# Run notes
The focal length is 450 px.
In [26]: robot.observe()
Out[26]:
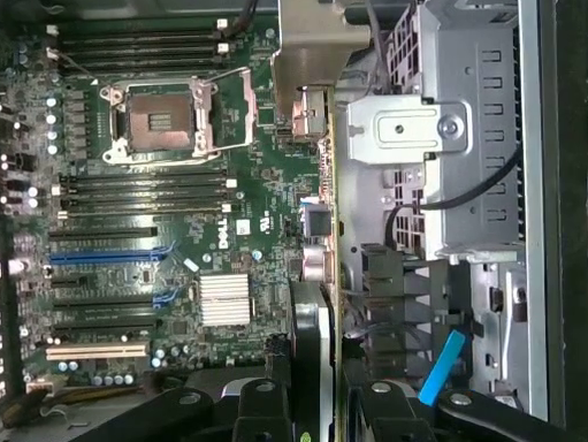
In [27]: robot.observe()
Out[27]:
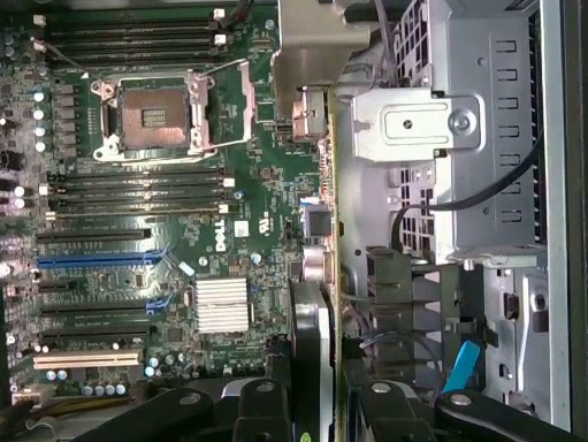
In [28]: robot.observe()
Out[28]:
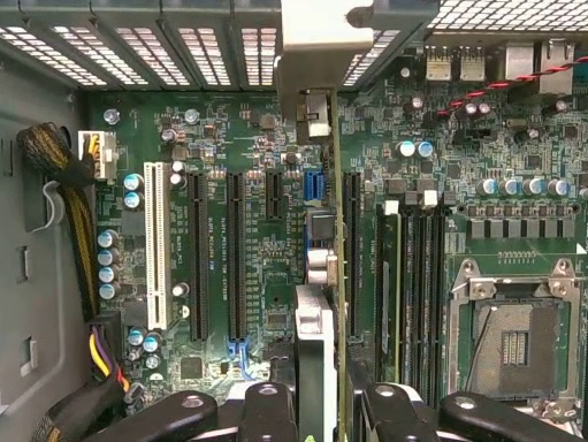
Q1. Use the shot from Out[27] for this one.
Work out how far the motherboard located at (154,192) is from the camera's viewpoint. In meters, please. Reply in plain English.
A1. Depth: 0.375 meters.

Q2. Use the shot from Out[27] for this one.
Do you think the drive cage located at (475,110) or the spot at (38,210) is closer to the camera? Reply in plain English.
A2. That's the drive cage located at (475,110).

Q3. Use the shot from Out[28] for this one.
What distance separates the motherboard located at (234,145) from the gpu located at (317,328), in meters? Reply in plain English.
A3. Straight line: 0.132 meters.

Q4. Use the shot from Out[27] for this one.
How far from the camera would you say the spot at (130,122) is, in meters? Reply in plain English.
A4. Estimated at 0.373 meters.

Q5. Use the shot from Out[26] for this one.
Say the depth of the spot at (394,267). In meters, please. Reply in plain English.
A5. The spot at (394,267) sits about 0.332 meters away.

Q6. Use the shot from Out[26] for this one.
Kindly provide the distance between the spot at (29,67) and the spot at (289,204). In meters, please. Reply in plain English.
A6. Close to 0.258 meters.

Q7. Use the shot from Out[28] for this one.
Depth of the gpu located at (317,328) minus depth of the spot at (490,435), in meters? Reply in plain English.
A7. About 0.048 meters further away.

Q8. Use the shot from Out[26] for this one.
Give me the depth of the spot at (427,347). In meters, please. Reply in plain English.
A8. About 0.331 meters from the camera.

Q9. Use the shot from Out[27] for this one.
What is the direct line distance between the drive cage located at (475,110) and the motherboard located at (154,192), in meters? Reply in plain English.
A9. Around 0.253 meters, point to point.

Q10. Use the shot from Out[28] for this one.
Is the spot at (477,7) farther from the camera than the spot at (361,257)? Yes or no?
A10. No.

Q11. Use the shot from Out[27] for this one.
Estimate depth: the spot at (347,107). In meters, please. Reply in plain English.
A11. About 0.389 meters.

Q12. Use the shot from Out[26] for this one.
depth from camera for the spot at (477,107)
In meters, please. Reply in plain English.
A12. Somewhere near 0.324 meters.

